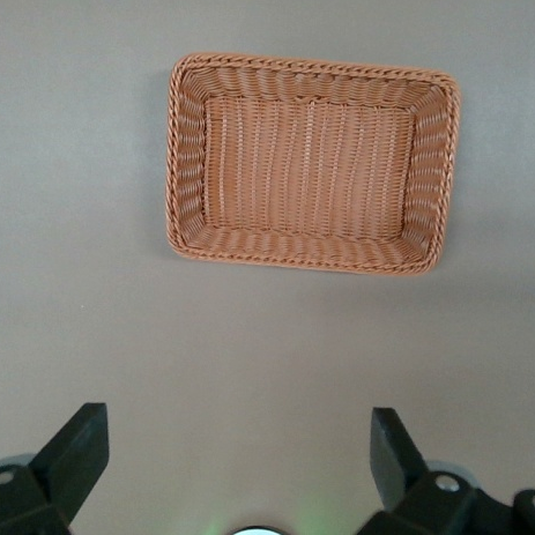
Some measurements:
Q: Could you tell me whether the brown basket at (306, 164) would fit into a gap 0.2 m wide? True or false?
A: False
